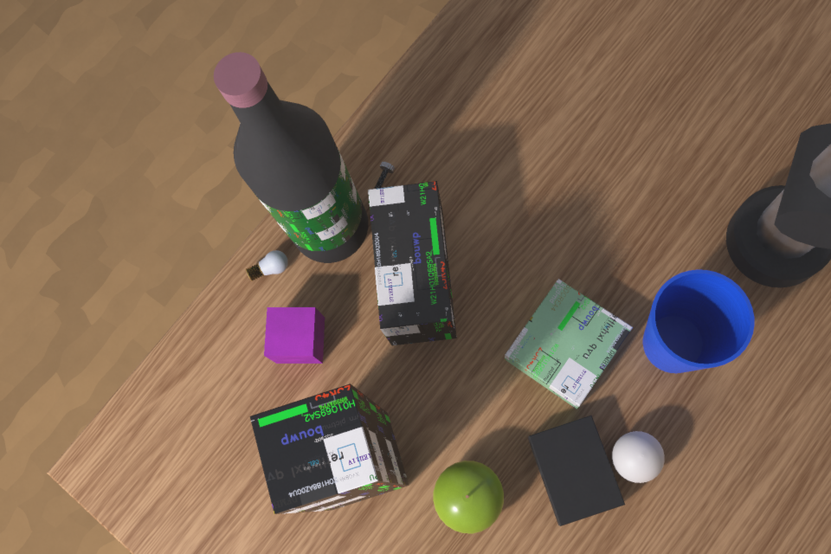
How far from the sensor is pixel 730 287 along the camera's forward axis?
0.656m

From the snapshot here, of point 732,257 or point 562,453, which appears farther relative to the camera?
point 732,257

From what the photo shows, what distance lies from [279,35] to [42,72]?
532 mm

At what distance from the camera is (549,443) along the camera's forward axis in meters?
0.715

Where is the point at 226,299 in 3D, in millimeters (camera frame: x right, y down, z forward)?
(-182, 21, 802)

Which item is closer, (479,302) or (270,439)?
(270,439)

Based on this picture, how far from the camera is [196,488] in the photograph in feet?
2.487

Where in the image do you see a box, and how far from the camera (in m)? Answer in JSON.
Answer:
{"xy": [568, 343], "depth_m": 0.732}

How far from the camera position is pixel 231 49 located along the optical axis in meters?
1.812

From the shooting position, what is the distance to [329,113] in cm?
175.1

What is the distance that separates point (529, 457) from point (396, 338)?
0.515 ft

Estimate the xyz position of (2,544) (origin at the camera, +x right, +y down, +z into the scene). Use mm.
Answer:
(-784, 506, 1584)

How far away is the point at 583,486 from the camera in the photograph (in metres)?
0.703

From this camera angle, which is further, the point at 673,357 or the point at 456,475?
the point at 456,475

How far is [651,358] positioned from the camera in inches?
28.85

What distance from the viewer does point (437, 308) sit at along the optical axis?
27.41 inches

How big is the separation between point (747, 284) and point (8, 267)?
4.927ft

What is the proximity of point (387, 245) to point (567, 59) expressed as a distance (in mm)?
284
